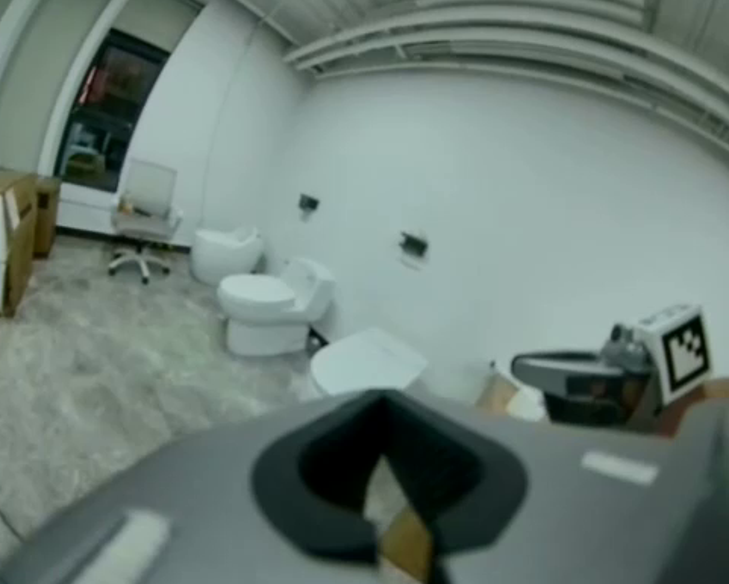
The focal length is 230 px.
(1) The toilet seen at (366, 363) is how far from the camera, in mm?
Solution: 996 mm.
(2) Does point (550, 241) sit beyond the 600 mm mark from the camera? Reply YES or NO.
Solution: YES
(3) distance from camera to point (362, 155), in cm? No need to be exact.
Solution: I'd estimate 168 cm.
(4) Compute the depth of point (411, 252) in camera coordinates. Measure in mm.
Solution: It's about 1423 mm away.
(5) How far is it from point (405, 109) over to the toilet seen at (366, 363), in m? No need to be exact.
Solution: Looks like 1.83 m.
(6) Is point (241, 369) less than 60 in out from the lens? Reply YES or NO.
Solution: YES
